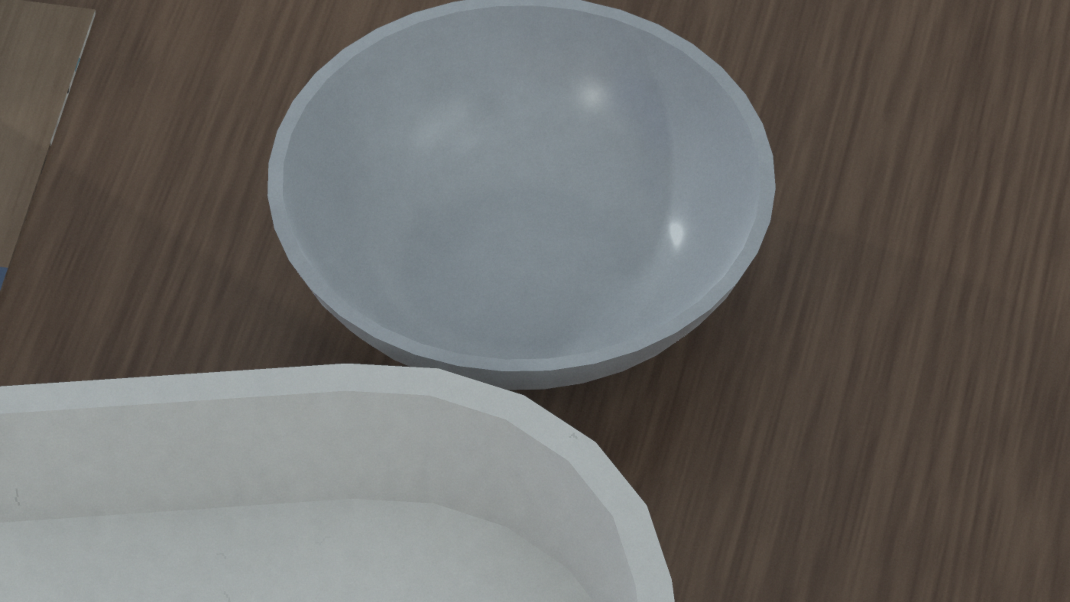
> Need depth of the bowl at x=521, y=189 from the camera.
Around 836mm.
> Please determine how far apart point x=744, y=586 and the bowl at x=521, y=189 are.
Around 109mm.
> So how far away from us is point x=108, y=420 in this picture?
Around 759mm.
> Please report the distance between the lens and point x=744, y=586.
Around 775mm.
